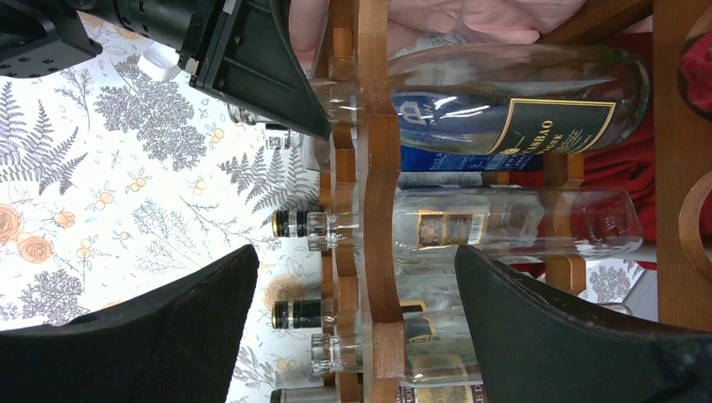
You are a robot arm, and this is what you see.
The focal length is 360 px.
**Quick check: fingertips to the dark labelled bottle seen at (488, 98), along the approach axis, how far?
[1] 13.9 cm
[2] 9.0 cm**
1

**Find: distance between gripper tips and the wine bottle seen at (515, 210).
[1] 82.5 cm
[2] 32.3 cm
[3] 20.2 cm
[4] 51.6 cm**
3

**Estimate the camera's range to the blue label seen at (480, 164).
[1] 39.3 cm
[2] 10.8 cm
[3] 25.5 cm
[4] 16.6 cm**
1

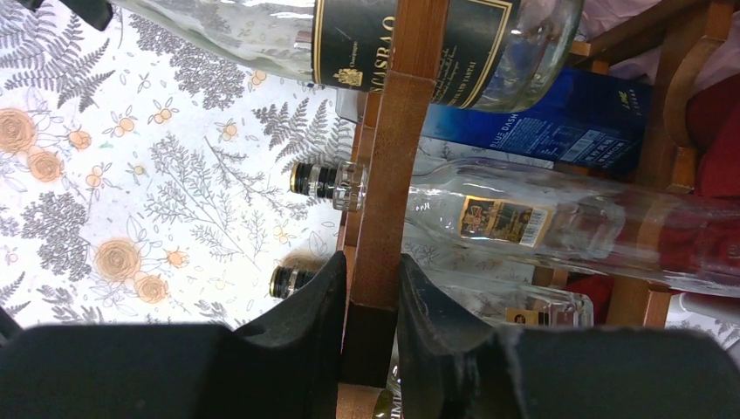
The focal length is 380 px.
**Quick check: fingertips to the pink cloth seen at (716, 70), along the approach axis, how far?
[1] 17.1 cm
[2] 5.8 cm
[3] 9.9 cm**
1

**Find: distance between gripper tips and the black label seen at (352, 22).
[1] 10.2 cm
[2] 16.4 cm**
1

